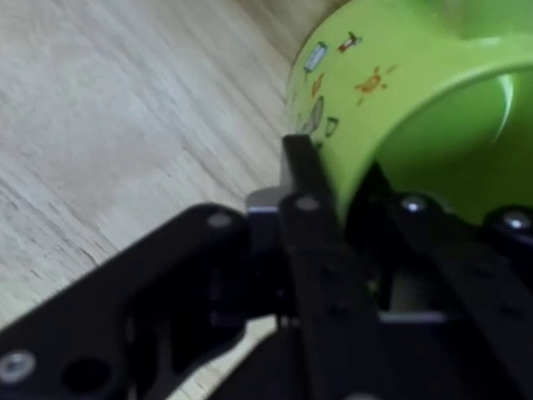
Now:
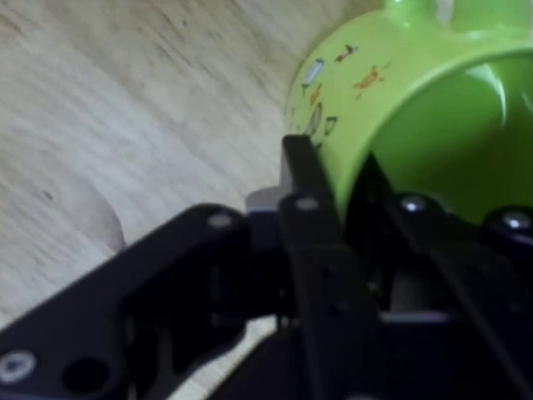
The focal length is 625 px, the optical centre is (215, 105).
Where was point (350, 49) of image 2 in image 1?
moved
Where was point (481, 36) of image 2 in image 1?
moved
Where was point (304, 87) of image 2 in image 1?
moved
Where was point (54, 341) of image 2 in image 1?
on the gripper
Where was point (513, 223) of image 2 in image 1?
on the gripper
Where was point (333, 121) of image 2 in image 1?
moved
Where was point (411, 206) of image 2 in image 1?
on the gripper
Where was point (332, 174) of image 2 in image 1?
on the gripper
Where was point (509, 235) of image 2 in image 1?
on the gripper
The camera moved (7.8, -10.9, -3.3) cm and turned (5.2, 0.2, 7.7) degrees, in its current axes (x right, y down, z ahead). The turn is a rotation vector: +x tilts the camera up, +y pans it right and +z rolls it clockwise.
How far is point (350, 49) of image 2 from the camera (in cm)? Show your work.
In image 1: it moved, so can't triangulate
Depth ≈ 18.0 cm
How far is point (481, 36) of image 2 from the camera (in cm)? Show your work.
In image 1: it moved, so can't triangulate
Depth ≈ 14.6 cm
